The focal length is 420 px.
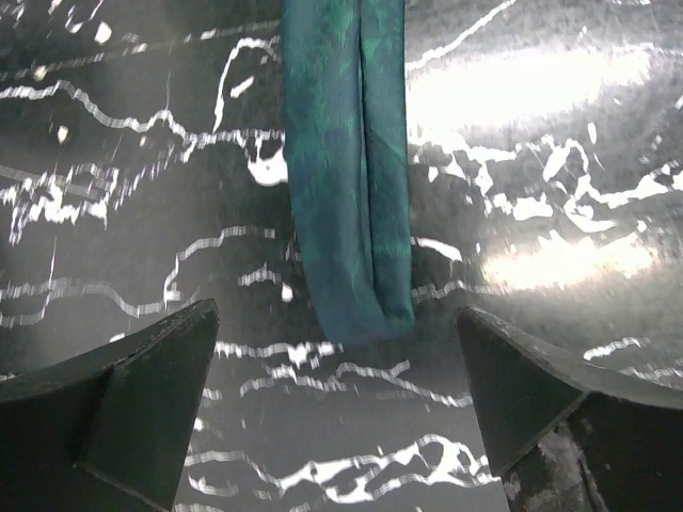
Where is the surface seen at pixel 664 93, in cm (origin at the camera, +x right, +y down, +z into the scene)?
(11.9, -6.2, 15.3)

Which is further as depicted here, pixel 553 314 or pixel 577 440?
pixel 553 314

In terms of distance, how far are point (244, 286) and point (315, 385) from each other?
0.059 meters

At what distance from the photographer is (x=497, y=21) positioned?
0.507ft

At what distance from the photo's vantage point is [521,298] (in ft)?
0.584

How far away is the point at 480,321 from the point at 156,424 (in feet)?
0.310

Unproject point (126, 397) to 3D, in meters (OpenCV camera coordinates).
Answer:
(-0.046, 0.029, 0.087)

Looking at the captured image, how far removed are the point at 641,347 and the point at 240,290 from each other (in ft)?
0.585

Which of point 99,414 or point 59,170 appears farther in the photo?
point 59,170

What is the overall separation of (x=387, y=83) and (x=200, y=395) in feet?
0.420

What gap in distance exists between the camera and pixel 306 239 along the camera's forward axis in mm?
163

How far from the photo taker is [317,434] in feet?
0.683

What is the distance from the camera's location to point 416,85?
16.4 cm

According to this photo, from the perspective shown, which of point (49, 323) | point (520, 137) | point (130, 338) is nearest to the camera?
point (130, 338)

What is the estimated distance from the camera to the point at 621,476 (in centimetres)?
6.7

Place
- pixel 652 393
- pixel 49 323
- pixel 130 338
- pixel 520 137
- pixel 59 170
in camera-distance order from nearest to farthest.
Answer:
1. pixel 652 393
2. pixel 130 338
3. pixel 520 137
4. pixel 59 170
5. pixel 49 323

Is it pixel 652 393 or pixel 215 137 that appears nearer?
pixel 652 393

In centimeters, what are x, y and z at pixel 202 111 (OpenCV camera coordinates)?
(-6.0, -6.4, 17.8)

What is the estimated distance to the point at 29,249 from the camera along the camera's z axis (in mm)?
206

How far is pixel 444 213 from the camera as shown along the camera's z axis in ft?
0.571

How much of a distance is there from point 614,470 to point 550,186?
123 millimetres

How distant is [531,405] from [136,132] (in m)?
0.186

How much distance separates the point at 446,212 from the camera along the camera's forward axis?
0.570 ft
